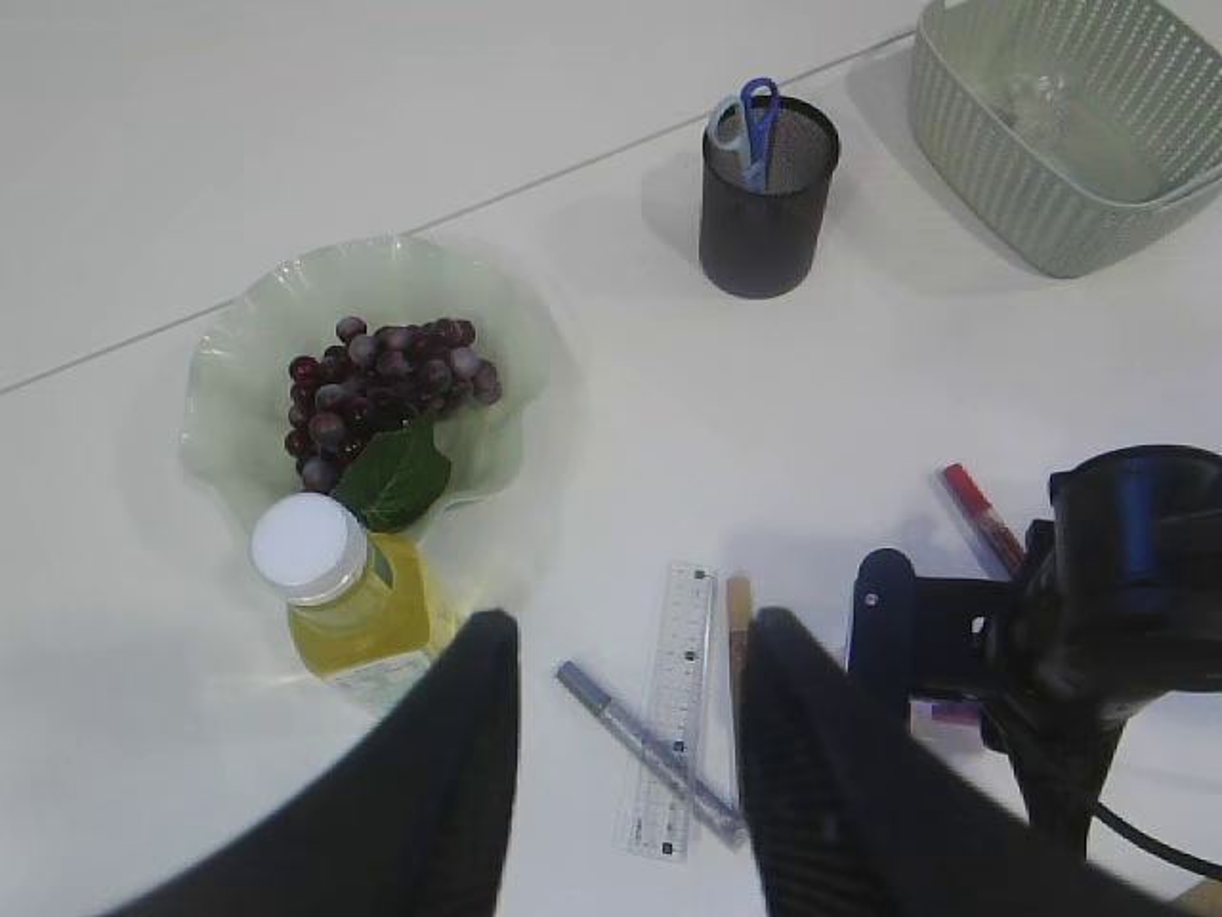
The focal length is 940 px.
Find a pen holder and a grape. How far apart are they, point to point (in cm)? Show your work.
Pen holder: at (768, 197), depth ≈ 55.0 cm
Grape: at (384, 383), depth ≈ 54.0 cm
Offset in the image plane ≈ 24.7 cm
Depth offset = 55.0 − 54.0 = 1.0 cm
Distance = √(offset in the image plane² + depth offset²) = √(24.7² + 1.0²) = 24.7 cm
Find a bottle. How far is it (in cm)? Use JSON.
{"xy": [346, 602], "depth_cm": 37.5}
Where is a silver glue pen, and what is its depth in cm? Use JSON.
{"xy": [648, 751], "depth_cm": 50.1}
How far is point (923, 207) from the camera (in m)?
0.666
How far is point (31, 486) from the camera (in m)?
0.607
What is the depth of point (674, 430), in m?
0.597
